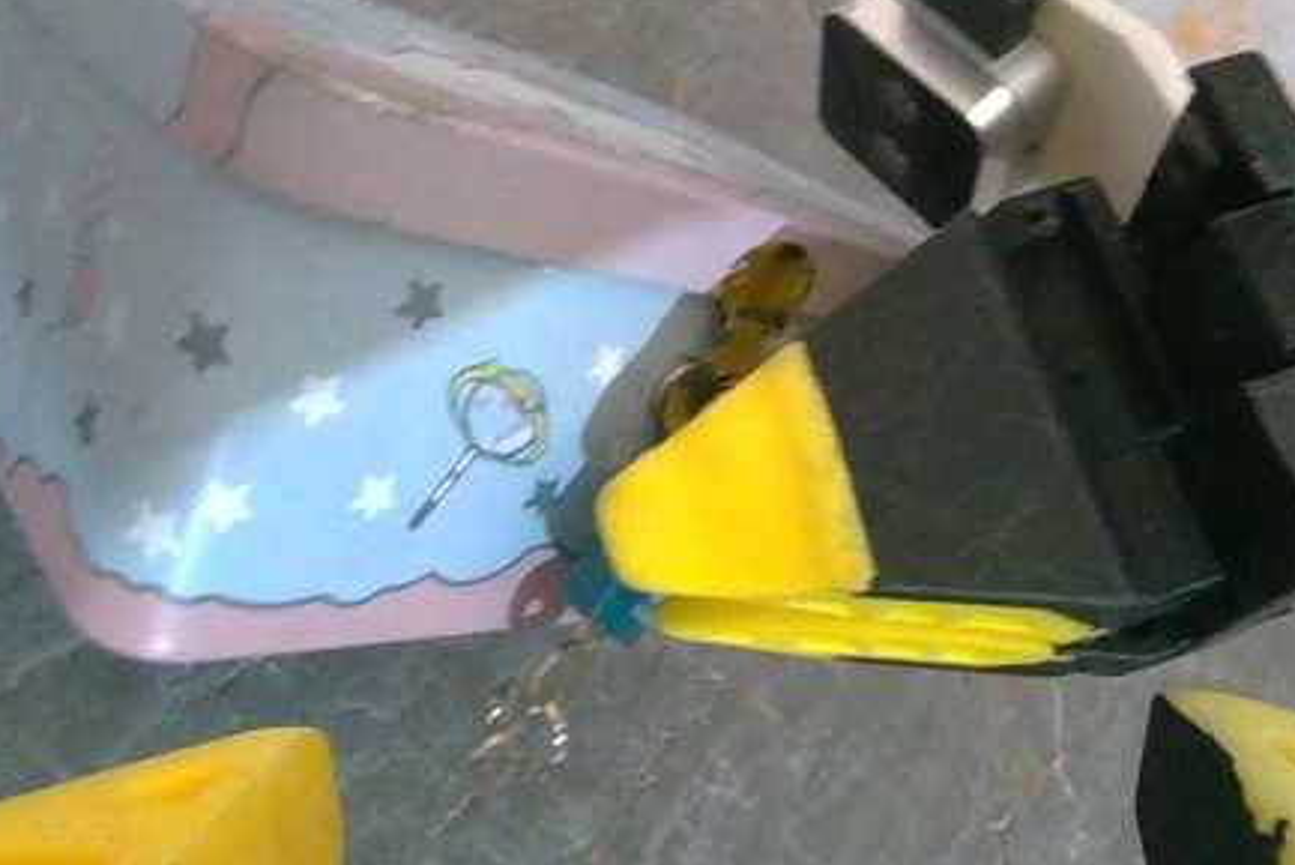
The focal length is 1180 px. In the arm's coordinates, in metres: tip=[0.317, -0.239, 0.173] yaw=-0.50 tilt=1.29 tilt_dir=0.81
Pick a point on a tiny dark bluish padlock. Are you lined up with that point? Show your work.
Tiny dark bluish padlock: at (596, 606)
Going straight down, the gripper lands: below the image
Gap right in the image ~ 0.021 m
Gap up in the image ~ 0.045 m
Image right, in the arm's axes = (cos(yaw), sin(yaw)) = (cos(-0.50), sin(-0.50)) = (0.878, -0.479)
Image up, in the arm's axes = (-sin(yaw), cos(yaw)) = (0.479, 0.878)
Move = gap right * image right + gap up * image up = 0.021 * (0.878, -0.479) + 0.045 * (0.479, 0.878) = (0.040, 0.029) m
Target = tip + move = (0.317, -0.239) + (0.040, 0.029) = (0.357, -0.210) m
Distance to move = sqrt(0.040**2 + 0.029**2) = 0.049 m
Lined up (within 0.02 m)? 0.049 >= 0.02, so no
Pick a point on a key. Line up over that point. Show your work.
Key: at (518, 722)
Going straight down, the gripper lands: below the image
Gap right in the image ~ 0.072 m
Gap up in the image ~ 0.076 m
Image right, in the arm's axes = (cos(yaw), sin(yaw)) = (cos(-0.50), sin(-0.50)) = (0.878, -0.479)
Image up, in the arm's axes = (-sin(yaw), cos(yaw)) = (0.479, 0.878)
Move = gap right * image right + gap up * image up = 0.072 * (0.878, -0.479) + 0.076 * (0.479, 0.878) = (0.100, 0.032) m
Target = tip + move = (0.317, -0.239) + (0.100, 0.032) = (0.417, -0.207) m
Distance to move = sqrt(0.100**2 + 0.032**2) = 0.105 m
Lined up before the move (within 0.02 m)? 0.105 >= 0.02, so no
